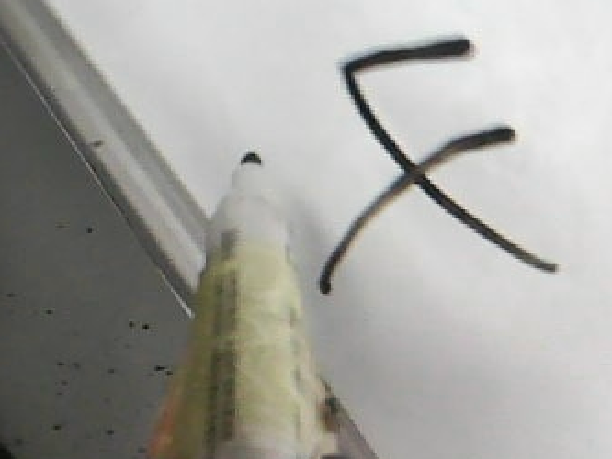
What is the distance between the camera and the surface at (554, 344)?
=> 20.9 cm
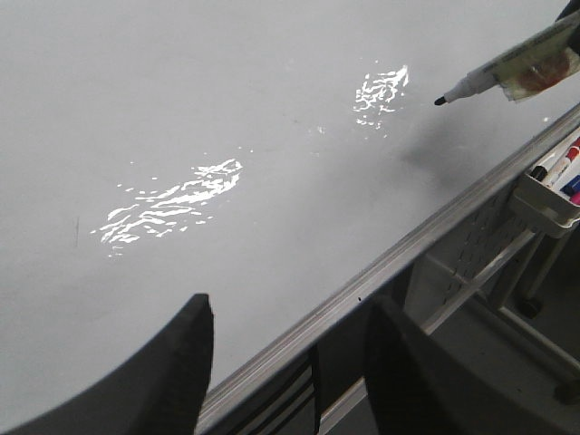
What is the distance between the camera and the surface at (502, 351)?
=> 116.1 cm
